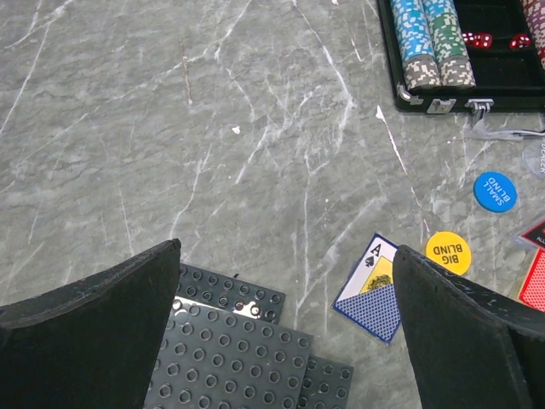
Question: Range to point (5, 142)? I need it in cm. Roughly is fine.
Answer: 43 cm

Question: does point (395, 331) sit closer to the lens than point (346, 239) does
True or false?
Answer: true

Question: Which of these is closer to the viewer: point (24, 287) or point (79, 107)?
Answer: point (24, 287)

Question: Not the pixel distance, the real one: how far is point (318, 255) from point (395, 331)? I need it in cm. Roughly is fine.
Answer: 11 cm

